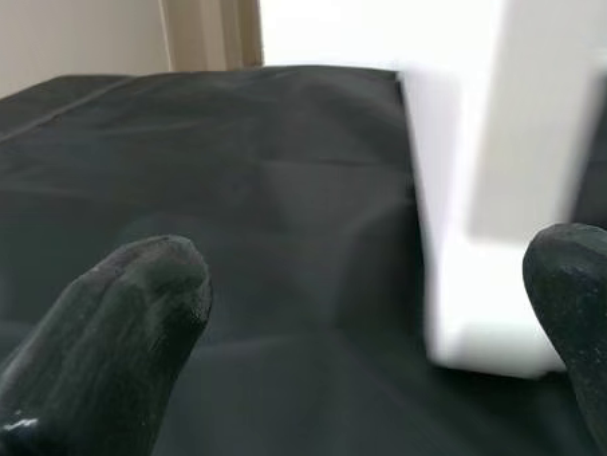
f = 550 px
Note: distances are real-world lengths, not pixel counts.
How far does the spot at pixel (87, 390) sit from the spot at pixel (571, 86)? 165 mm.
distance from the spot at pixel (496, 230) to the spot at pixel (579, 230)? 107 mm.
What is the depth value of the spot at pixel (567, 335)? 87 mm.
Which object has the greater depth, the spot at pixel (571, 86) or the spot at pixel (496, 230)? The spot at pixel (496, 230).
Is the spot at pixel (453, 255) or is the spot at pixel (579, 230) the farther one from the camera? The spot at pixel (453, 255).
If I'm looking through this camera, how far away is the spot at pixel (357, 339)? 232 mm.
